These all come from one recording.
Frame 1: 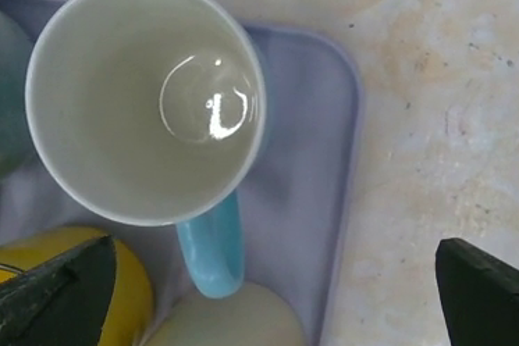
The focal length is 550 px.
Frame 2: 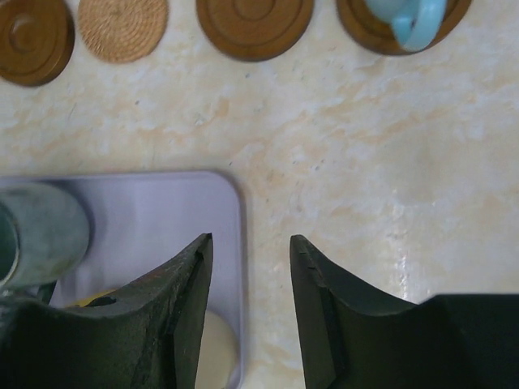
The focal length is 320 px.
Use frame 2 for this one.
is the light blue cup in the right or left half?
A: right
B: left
A: right
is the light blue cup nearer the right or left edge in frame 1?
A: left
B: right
A: left
